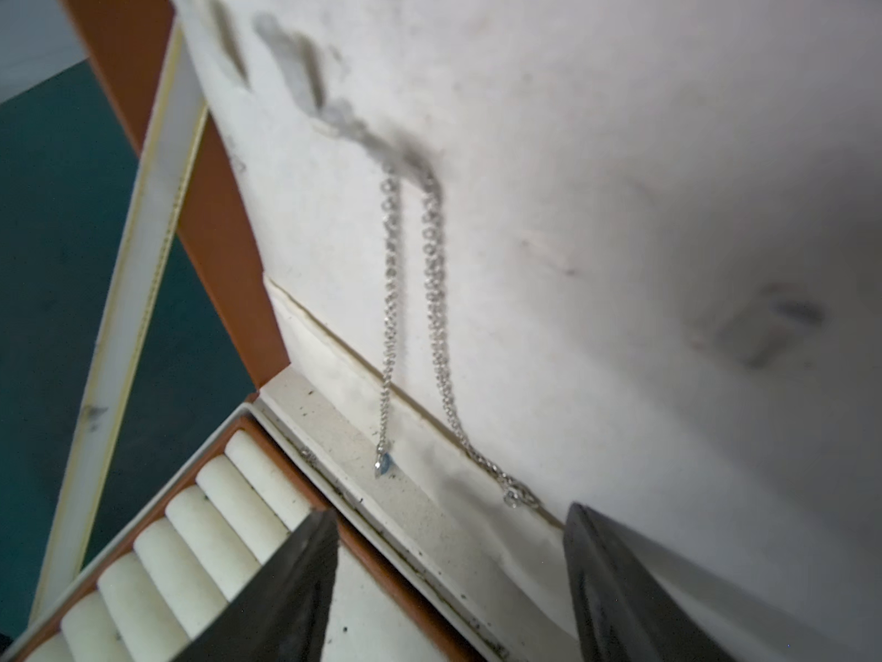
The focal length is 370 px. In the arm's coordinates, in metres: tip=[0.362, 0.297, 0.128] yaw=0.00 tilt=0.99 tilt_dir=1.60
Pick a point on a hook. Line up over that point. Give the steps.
Hook: at (407, 161)
Spot straight below the gripper: (447, 542)
Error right in the image ≈ -0.004 m
Error up in the image ≈ 0.049 m
Image right, in the arm's axes = (cos(yaw), sin(yaw)) = (cos(0.00), sin(0.00)) = (1.000, 0.000)
Image up, in the arm's axes = (-sin(yaw), cos(yaw)) = (0.000, 1.000)
Move = error right · image right + error up · image up = -0.004 · (1.000, 0.000) + 0.049 · (0.000, 1.000) = (-0.004, 0.049) m
New position = tip + move = (0.362, 0.297) + (-0.004, 0.049) = (0.358, 0.346) m
Length of the move = √((-0.004)² + 0.049²) = 0.049 m
Lined up to begin with (within 0.02 m)? 0.049 ≥ 0.02, so no
